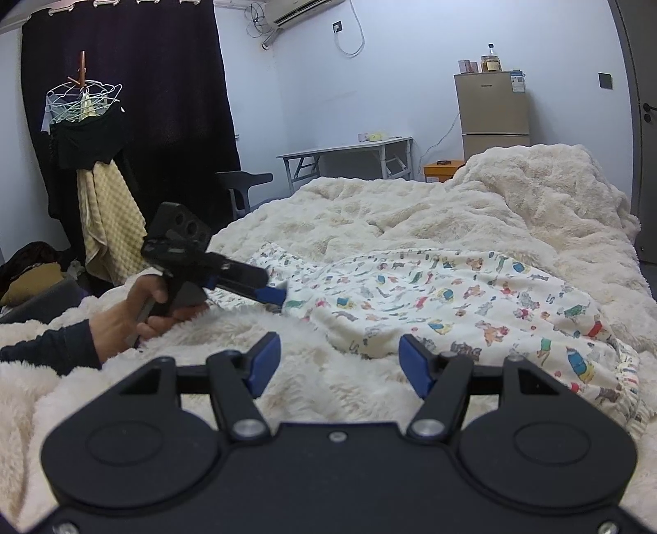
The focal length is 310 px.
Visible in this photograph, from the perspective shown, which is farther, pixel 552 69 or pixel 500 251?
pixel 552 69

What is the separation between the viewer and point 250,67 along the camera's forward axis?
7.556 feet

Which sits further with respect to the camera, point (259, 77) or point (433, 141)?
point (259, 77)

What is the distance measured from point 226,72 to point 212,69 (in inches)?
8.40

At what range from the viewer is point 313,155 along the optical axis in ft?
7.011

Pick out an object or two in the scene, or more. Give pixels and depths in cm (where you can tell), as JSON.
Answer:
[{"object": "printed garment", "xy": [451, 299]}, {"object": "raised blanket mound", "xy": [534, 185], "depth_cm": 55.3}]

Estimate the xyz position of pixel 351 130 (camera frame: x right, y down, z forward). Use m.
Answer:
(0.096, -1.126, 2.305)

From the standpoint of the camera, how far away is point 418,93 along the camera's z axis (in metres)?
1.825

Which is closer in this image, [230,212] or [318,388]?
[318,388]

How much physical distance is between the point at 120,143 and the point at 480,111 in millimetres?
1854

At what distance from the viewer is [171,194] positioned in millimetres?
1895

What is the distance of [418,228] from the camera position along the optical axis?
2.020ft

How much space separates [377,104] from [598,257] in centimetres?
209.9

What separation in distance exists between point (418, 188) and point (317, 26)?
2035 mm

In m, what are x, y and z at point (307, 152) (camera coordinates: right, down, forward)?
(-0.237, -0.862, 2.134)

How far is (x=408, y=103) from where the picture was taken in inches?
75.19

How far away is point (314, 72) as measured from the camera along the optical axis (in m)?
2.262

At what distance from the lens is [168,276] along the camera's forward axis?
1.004 feet
